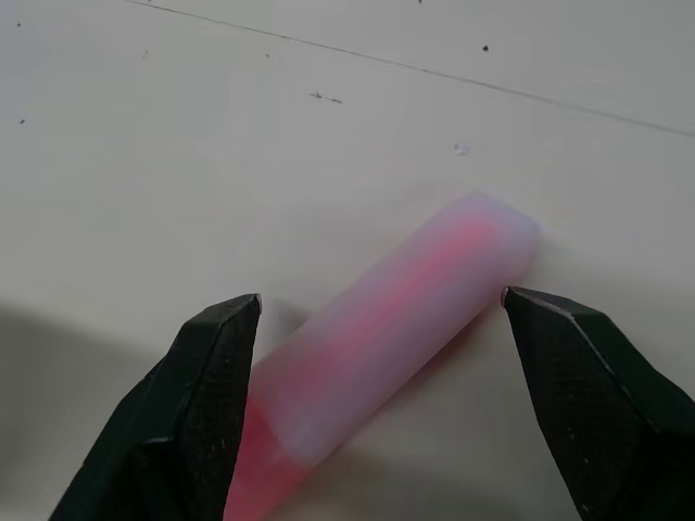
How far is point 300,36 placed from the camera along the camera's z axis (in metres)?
0.17

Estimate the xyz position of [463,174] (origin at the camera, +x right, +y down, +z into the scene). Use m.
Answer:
(0.038, -0.027, 0.133)

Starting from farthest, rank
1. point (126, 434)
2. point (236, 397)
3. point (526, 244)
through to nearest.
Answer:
point (526, 244) > point (236, 397) > point (126, 434)

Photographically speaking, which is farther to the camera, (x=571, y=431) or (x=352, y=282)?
(x=352, y=282)

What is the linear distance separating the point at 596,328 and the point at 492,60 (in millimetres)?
120

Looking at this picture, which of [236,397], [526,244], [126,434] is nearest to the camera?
[126,434]

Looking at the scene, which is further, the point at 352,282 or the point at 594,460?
the point at 352,282

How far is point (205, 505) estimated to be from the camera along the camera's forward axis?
65 mm

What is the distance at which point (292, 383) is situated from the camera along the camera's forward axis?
95 millimetres

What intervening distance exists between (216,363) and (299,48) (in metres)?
0.14

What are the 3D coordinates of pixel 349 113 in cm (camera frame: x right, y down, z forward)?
(0.2, -5.1, 14.8)

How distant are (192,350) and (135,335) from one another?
0.192ft

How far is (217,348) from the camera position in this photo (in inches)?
2.83

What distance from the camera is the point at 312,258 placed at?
0.403 ft

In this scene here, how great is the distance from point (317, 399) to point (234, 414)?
20mm

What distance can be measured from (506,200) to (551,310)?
0.06m

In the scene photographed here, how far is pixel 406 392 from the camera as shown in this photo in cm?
10.5

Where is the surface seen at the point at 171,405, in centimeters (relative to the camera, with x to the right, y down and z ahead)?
(-2.4, 2.1, 6.0)

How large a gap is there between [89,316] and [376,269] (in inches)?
3.25

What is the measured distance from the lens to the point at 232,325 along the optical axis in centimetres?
8.2

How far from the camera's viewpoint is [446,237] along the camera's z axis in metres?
0.11

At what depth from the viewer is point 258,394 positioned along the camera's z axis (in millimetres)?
93

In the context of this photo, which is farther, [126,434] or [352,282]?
[352,282]
